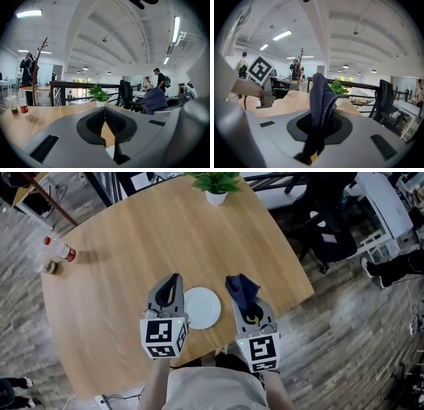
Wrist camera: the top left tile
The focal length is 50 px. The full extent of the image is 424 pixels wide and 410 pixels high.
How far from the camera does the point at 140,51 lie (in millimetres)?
2733

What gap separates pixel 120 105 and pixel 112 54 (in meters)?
3.927

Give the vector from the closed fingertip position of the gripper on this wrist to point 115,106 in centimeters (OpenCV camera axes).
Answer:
(13.6, 24.4, 48.3)

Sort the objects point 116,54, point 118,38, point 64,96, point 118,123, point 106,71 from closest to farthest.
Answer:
point 118,123
point 64,96
point 118,38
point 116,54
point 106,71

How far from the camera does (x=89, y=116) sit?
63 millimetres

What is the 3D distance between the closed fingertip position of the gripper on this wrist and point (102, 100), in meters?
0.398

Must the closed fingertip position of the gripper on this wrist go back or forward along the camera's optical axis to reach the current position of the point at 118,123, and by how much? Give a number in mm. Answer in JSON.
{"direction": "back", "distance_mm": 48}

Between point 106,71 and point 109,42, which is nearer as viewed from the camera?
point 109,42

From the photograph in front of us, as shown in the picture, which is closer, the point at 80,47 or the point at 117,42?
the point at 117,42

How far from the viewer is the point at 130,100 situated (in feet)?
3.674

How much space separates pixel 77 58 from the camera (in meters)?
4.192

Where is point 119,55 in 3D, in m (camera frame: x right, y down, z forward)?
(1.339, -2.454, 4.056)

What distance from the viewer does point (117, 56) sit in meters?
4.192

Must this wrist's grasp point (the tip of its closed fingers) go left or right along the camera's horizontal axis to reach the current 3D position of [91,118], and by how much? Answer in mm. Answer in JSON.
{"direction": "left", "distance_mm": 27}

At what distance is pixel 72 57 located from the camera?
3.914 meters

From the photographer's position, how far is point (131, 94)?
3.876 ft

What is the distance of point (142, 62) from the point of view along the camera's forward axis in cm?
418.2

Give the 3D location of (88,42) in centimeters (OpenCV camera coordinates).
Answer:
(-95.6, -249.8, 244.1)

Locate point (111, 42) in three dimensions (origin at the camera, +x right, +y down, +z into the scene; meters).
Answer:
(0.456, -2.546, 2.579)

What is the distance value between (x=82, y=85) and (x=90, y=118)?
27.50 inches

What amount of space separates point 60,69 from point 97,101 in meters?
5.211

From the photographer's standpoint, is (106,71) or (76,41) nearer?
(76,41)

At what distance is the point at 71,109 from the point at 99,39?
3.486 meters

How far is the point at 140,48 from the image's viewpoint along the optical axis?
2452 millimetres

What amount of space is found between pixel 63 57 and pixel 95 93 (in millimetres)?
4954

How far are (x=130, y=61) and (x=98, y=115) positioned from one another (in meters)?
5.882

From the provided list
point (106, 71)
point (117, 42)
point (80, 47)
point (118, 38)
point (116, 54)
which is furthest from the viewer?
point (106, 71)
